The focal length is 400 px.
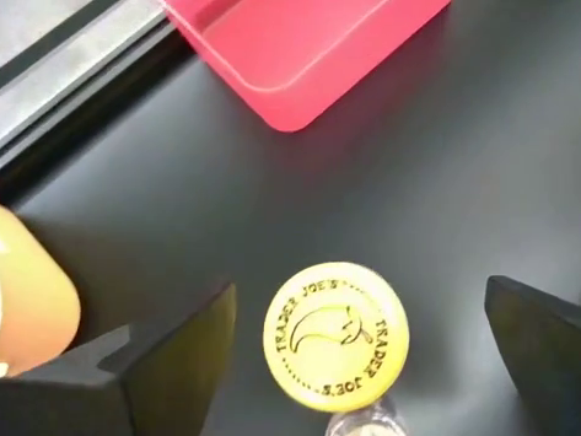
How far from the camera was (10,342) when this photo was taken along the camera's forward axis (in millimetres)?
193

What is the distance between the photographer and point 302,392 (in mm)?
128

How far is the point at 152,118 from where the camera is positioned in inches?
11.36

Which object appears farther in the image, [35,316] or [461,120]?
[461,120]

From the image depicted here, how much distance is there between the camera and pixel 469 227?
235 mm

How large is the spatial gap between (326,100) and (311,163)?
0.041 meters

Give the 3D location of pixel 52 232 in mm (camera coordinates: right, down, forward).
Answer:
(-158, 10, 279)

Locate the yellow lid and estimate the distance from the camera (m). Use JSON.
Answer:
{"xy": [334, 335], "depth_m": 0.129}

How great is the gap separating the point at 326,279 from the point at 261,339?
120mm

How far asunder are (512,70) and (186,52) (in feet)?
0.754

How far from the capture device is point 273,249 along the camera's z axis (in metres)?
0.251

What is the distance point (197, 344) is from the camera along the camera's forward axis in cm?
8.4

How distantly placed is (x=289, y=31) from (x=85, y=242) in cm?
20.1

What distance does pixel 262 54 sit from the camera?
0.284 m

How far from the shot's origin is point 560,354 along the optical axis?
73mm

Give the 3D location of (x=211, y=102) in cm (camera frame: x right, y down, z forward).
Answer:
(-5.4, -8.1, 28.4)

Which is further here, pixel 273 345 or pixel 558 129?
pixel 558 129

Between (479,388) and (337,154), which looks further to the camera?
(337,154)
